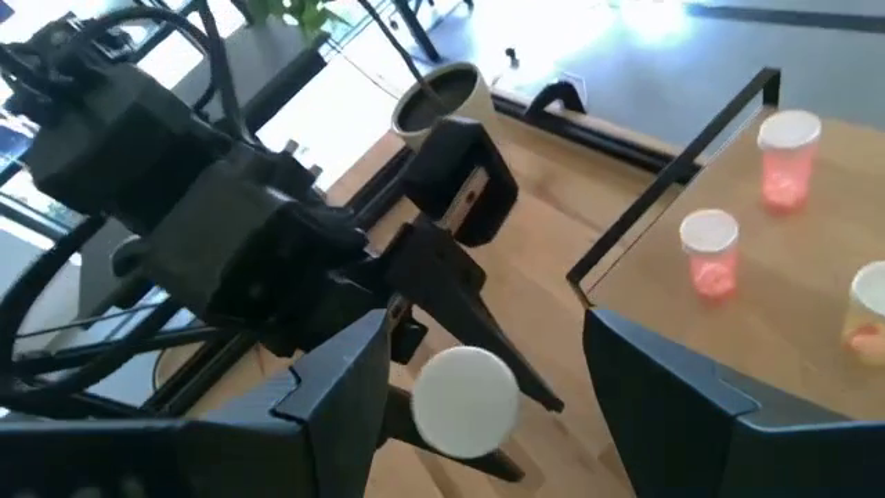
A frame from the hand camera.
How does the white cap located at x=465, y=393 compare with the pink bottle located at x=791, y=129 in distance from the camera? Pick farther or closer.
[a] closer
[b] farther
-> [a]
Is the pink bottle left or right of the fingertips from this viewpoint?
[a] left
[b] right
-> [b]
In the camera view, which way is the pink bottle from the white cap located at x=465, y=393: left or right?
[a] right
[b] left
-> [a]
Measured from the pink bottle, is the white cap located at x=465, y=393 up or down in the camera frame?
[a] down
[b] up
-> [a]
